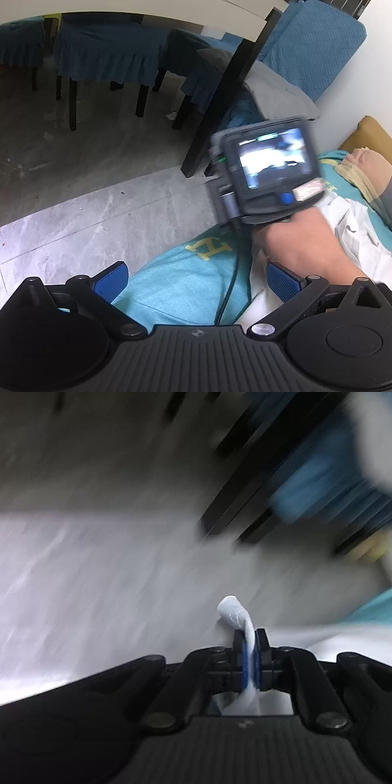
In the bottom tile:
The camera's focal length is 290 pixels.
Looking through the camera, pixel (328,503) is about 47.8 centimetres away.
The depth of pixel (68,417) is 69.0 centimetres.
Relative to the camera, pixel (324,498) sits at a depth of 46.4 centimetres.
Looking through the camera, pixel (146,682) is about 8.1 centimetres away.
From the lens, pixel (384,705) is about 5.6 centimetres away.
